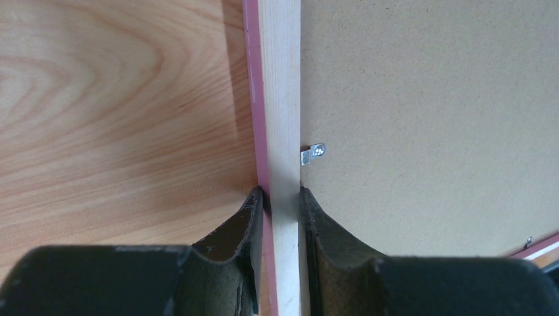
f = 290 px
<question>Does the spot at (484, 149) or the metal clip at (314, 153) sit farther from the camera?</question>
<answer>spot at (484, 149)</answer>
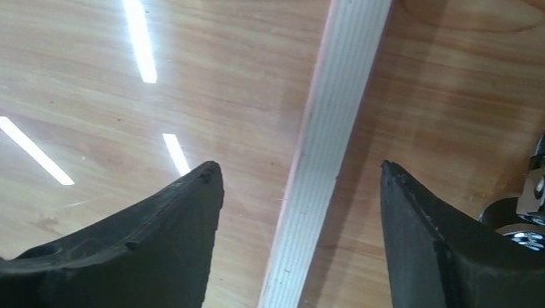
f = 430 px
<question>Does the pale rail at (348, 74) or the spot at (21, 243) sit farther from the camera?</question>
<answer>spot at (21, 243)</answer>
